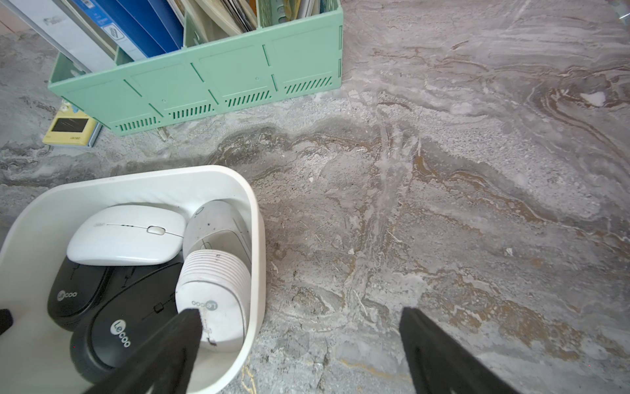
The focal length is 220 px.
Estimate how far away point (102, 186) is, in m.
0.225
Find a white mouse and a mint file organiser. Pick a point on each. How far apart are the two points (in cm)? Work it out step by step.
White mouse: pixel (128, 234), depth ≈ 22.4 cm
Mint file organiser: pixel (274, 63), depth ≈ 24.9 cm
Difference in the image plane ≈ 22.8 cm
Depth difference = 24.9 - 22.4 = 2.5 cm
Total distance = √(difference in the image plane² + depth difference²) = √(22.8² + 2.5²) = 22.9 cm
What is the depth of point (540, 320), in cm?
18.6
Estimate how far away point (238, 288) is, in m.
0.170
